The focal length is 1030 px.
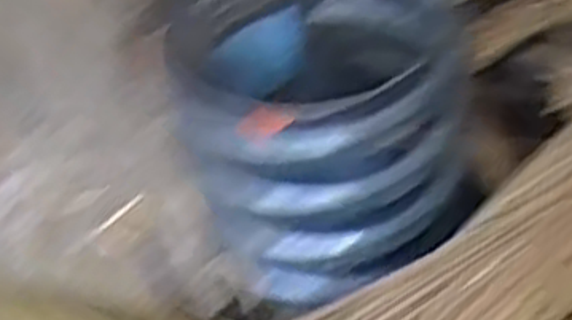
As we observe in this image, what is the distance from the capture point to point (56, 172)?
108.4 cm

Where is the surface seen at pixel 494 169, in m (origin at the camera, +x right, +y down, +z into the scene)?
(0.191, 0.009, 0.929)

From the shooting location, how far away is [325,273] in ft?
2.943

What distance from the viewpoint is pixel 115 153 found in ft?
3.732

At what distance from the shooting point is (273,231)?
870mm

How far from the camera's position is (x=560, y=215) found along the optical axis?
2.533 feet

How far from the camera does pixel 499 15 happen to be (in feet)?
2.973

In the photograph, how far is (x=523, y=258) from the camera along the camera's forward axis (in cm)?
77.6

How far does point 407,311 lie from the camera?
0.810 meters

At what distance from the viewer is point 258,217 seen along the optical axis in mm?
856

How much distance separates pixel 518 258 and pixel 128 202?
17.36 inches

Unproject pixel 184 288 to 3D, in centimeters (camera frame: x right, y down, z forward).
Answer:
(-10.1, 12.8, 102.5)

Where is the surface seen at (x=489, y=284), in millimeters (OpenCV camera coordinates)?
(157, 96, 784)
